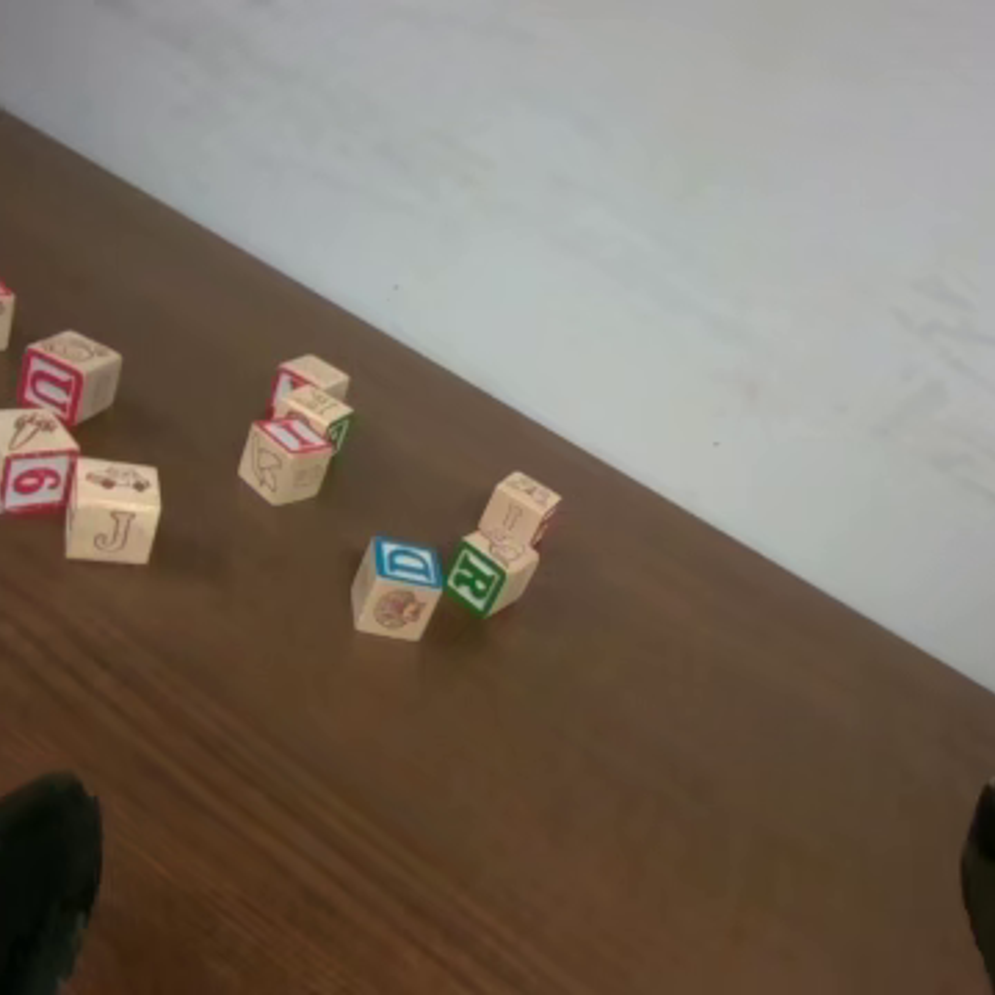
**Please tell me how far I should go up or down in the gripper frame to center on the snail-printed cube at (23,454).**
In gripper coordinates, the vertical correction needed to align with the snail-printed cube at (23,454) is 5.8 cm down.

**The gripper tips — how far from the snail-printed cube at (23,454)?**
The fingertips are 32.1 cm from the snail-printed cube at (23,454).

